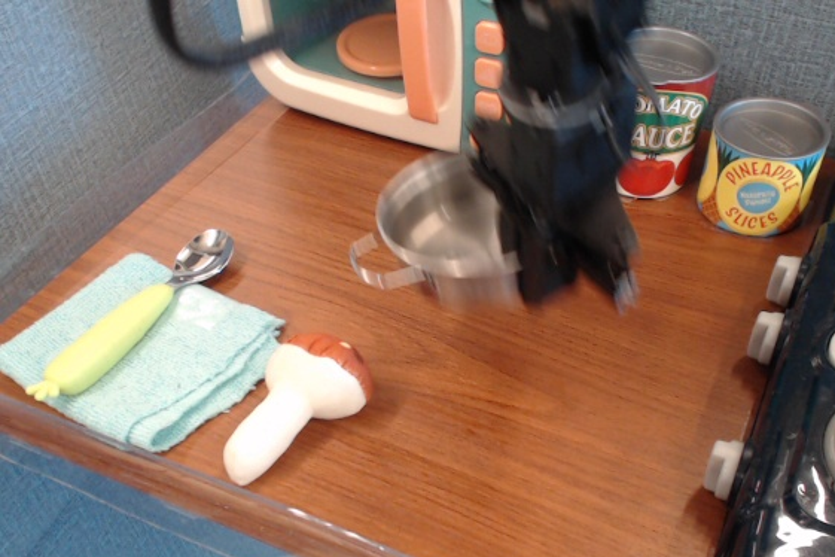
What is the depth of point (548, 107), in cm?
33.0
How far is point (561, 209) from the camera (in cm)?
36.2
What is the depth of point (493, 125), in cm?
39.6
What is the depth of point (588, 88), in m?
0.33
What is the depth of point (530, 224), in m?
0.40
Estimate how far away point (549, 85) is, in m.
0.32
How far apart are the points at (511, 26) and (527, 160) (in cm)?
5.7
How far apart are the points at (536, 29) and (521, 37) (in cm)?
0.8
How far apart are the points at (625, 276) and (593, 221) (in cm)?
2.6
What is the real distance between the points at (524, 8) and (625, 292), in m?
0.12
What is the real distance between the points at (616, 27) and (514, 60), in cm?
3.9
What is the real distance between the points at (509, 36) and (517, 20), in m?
0.008
